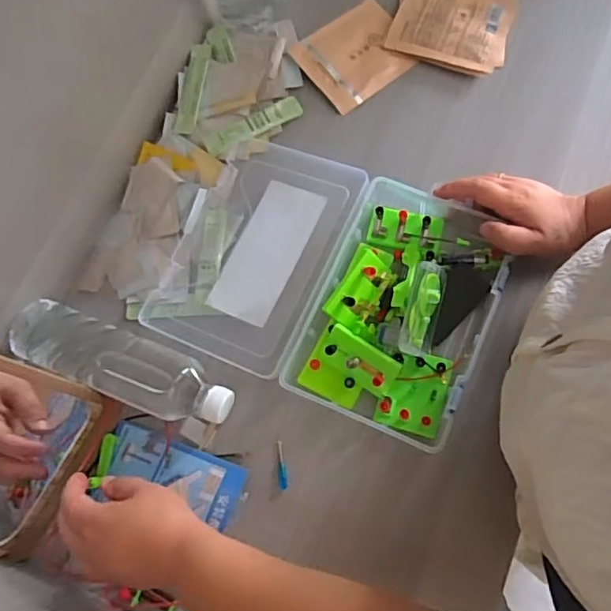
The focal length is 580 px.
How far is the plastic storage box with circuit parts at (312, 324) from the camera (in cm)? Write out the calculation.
Edge pixels: (161, 281), (456, 411)
Physical size ≈ 31.5 cm
Apparent size = √((456 − 161)² + (411 − 281)²) = 322 px
Depth = focal length × physical size ÷ apparent size = 580 × 31.5 ÷ 322 = 56.7 cm
